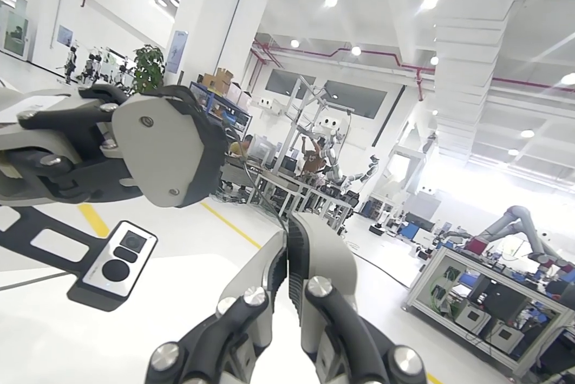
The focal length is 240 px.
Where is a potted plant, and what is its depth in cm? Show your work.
Pixel: (148, 77)
Edge pixels: (134, 68), (164, 69)
Span in the image = sqrt((164 - 134)**2 + (69 - 68)**2) = 30 px
True span ~ 55.1 cm
Depth = focal length * true span / span in the image = 240 * 55.1 / 30 = 440.8 cm
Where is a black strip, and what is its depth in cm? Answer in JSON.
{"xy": [403, 87], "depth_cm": 628.7}
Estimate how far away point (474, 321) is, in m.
2.729
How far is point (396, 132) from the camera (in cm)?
641.6
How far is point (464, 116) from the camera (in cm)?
507.1
